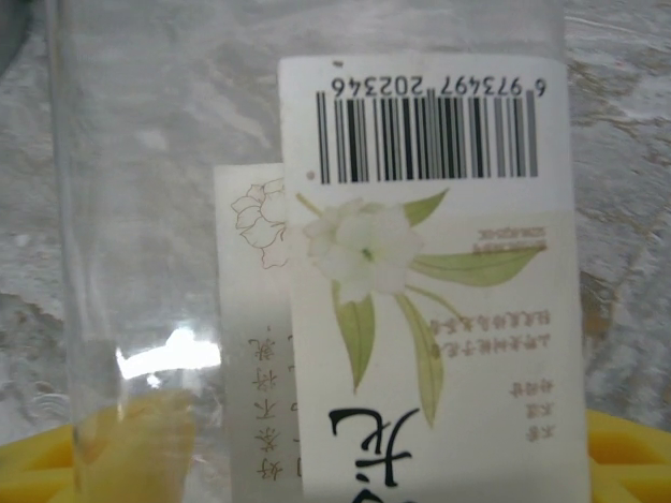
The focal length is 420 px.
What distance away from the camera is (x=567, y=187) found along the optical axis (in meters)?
0.054

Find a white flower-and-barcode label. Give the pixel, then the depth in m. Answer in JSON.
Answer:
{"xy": [422, 264], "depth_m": 0.052}

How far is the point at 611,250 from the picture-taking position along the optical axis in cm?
19.0

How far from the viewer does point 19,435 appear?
0.764 feet

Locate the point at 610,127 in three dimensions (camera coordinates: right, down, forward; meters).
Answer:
(0.141, -0.064, 0.213)

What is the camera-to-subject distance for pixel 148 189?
28.0 cm

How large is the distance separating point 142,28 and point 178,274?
0.793 feet

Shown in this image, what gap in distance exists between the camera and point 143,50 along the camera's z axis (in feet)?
1.124

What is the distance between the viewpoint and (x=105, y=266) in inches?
10.41

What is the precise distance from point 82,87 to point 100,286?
0.191 metres

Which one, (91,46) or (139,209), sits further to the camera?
(91,46)

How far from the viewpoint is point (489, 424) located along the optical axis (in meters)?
0.050

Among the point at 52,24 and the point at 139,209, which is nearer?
the point at 139,209

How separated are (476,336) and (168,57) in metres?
0.357

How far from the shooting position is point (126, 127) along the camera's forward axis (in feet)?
1.022

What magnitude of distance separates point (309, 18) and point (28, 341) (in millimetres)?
287

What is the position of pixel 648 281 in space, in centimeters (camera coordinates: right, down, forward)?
(13.8, 1.3, 18.1)

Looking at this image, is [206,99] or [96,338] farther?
[206,99]
